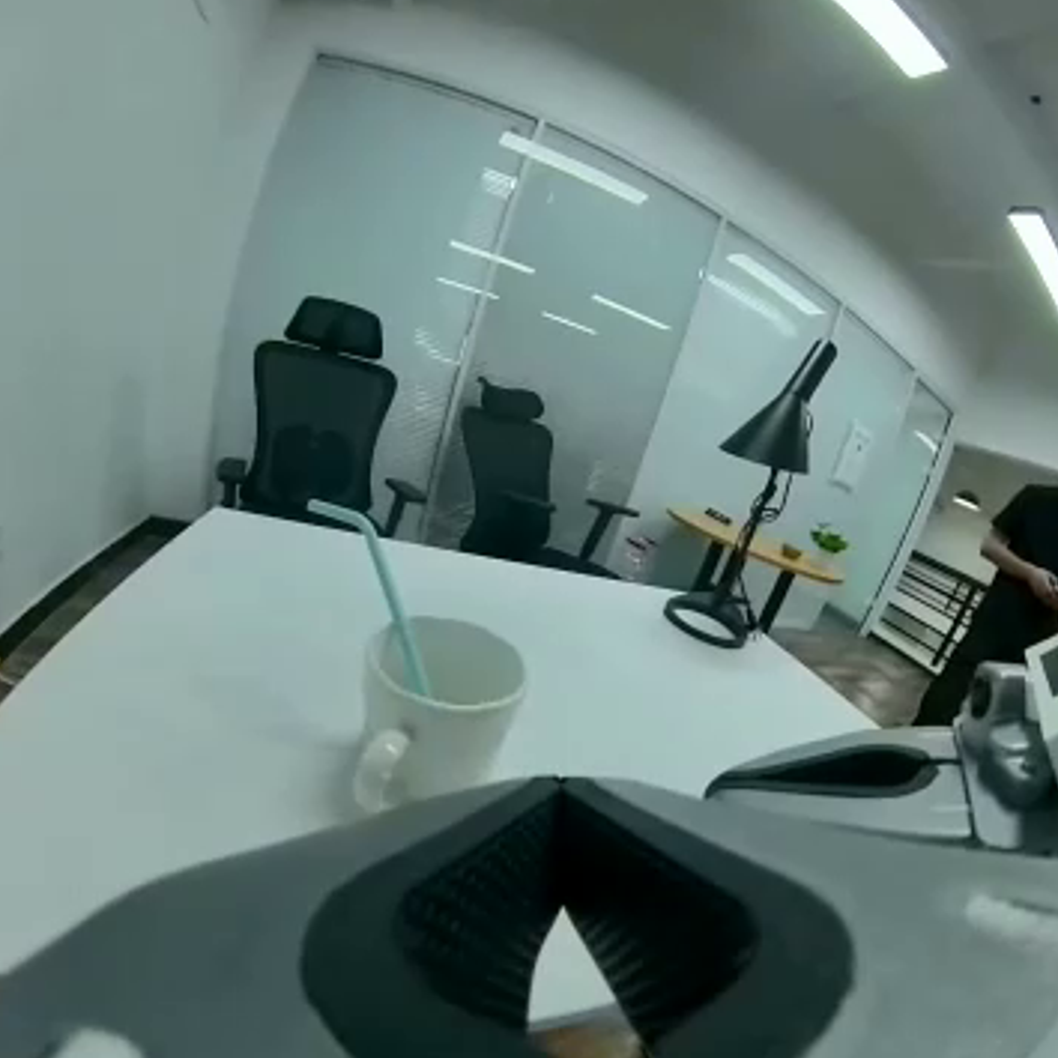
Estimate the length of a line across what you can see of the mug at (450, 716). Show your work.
True size: about 7.8 cm
Edge pixels: (366, 709), (509, 722)
Size in pixels = sqrt((509 - 366)^2 + (722 - 709)^2) = 144 px
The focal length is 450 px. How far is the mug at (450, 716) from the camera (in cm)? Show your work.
Distance from the camera = focal length * true size / size in pixels = 450 * 7.8 / 144 = 24.4 cm
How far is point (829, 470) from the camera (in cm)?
271.0
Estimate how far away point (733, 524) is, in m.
2.320
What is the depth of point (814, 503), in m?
2.762
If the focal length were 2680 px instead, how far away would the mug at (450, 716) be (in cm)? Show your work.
Distance from the camera = focal length * true size / size in pixels = 2680 * 7.8 / 144 = 145.2 cm
